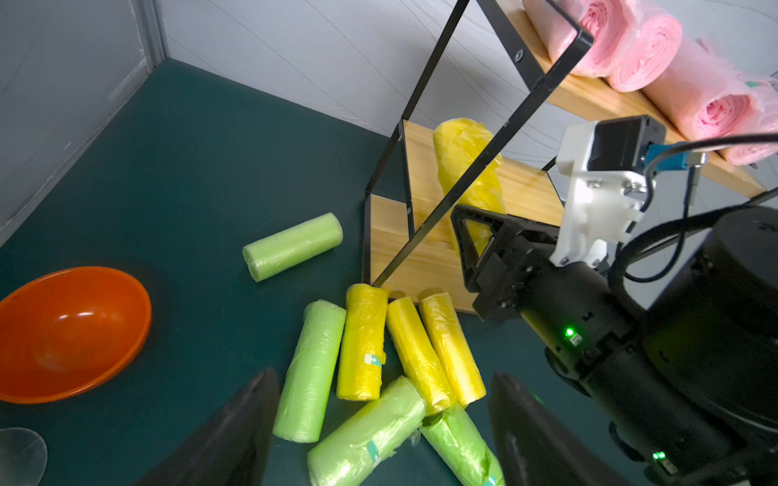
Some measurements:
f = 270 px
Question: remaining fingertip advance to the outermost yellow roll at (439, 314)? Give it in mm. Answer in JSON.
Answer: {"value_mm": 247}

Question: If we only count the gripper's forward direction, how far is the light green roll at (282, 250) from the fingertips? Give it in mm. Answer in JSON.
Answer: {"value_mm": 260}

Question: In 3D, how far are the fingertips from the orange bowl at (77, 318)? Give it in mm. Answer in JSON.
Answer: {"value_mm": 355}

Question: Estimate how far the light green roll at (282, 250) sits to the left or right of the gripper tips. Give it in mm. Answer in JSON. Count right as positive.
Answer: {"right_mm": -140}

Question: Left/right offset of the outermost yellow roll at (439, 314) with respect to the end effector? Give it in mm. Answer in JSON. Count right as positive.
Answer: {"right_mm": 79}

